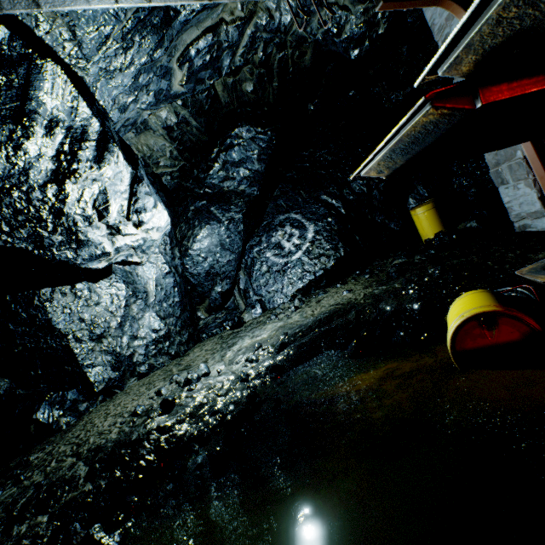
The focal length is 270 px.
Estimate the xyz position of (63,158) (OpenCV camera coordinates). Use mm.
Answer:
(-2400, -1305, 3129)

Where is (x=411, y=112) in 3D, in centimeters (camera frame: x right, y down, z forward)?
(99, -114, 195)

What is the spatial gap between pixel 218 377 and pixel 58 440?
2.84 metres

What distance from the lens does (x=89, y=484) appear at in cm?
335

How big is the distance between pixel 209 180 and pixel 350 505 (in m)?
9.20

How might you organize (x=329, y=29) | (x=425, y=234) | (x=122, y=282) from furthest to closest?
(x=425, y=234) > (x=122, y=282) > (x=329, y=29)

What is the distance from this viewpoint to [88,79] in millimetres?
4016

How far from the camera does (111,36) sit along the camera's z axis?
369 cm

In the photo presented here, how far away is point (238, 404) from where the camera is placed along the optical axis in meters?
4.30

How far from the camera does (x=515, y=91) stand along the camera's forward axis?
1805 mm

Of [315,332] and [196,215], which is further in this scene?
[196,215]

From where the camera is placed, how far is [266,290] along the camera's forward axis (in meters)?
9.12

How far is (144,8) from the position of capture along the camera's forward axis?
3.72 metres

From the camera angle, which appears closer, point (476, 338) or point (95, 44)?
point (476, 338)

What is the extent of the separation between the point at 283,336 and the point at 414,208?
623 cm

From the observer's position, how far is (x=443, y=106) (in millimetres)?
1872

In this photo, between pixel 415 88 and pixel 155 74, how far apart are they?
275 inches

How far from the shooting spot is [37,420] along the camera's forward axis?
4.92 meters

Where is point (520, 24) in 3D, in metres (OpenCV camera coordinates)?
(1.19, -1.19, 1.31)

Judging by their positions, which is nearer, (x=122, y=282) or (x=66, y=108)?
(x=66, y=108)

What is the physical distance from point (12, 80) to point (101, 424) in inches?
194

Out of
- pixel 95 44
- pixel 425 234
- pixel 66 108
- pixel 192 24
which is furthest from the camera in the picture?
pixel 425 234

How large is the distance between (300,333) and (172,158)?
665 cm
